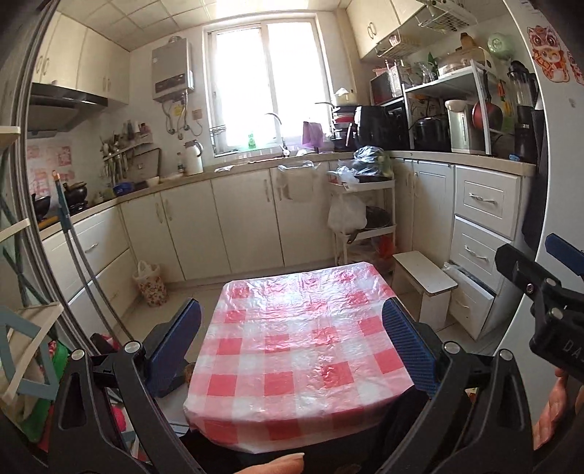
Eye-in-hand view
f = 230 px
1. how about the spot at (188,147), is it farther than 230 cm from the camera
no
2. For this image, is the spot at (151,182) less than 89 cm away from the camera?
no
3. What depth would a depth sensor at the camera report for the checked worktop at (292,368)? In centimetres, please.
38.5 cm
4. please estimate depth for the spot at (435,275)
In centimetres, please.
84.0 cm
